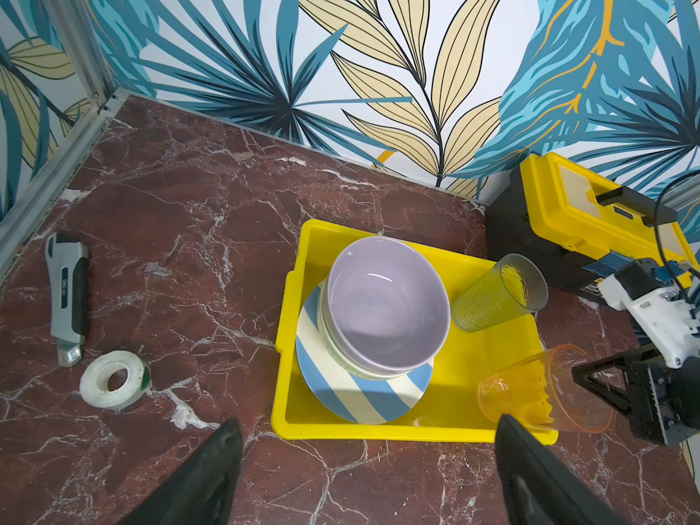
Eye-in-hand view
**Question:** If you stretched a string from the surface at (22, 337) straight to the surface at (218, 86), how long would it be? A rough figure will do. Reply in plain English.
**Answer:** A string stretched from the surface at (22, 337) to the surface at (218, 86) would measure 43 centimetres.

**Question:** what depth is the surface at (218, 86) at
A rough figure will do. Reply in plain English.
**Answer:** Along the camera's viewing axis, the surface at (218, 86) is 54 centimetres out.

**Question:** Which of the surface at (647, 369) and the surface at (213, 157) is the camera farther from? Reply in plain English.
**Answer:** Ranking the surface at (647, 369) and the surface at (213, 157) by depth, the farther comes out as the surface at (213, 157).

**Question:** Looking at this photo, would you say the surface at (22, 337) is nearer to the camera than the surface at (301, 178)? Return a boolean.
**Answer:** True

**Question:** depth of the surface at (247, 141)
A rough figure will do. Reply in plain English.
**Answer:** The camera sees the surface at (247, 141) at a depth of 56 centimetres.

